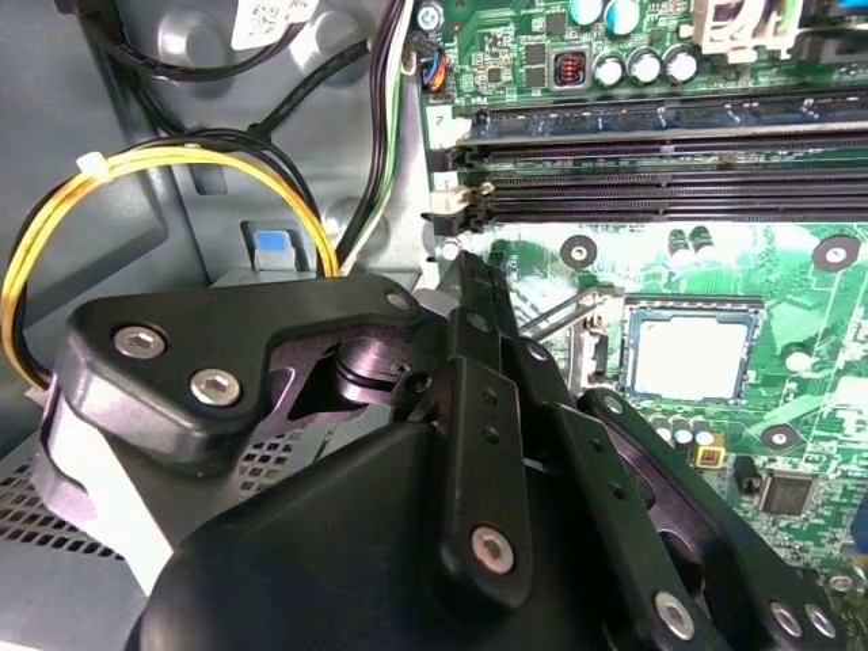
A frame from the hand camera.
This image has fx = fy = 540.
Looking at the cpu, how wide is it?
Approximately 3.9 centimetres.
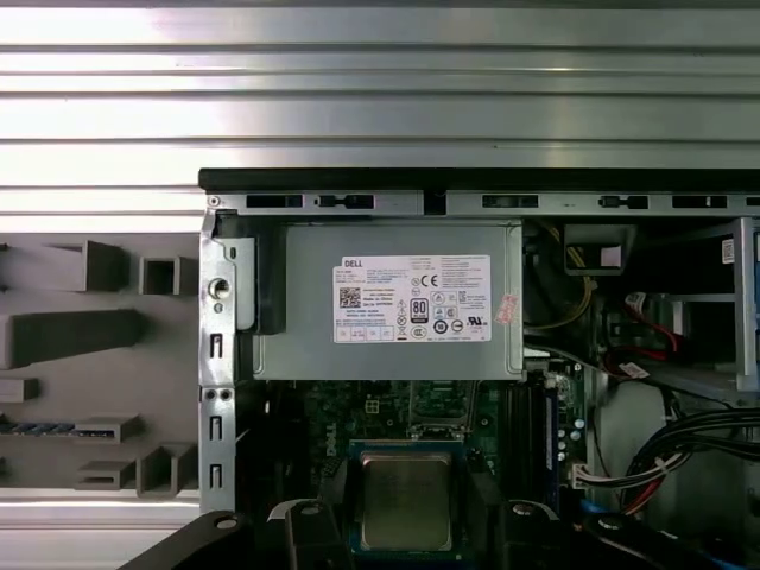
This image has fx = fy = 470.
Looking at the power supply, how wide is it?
Approximately 7.7 centimetres.
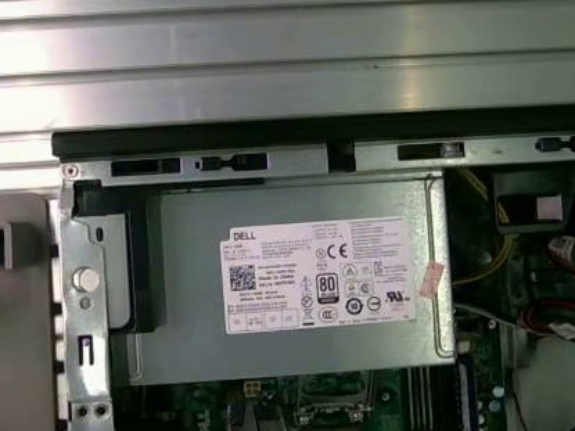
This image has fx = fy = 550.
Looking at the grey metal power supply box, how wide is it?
Approximately 7.7 centimetres.
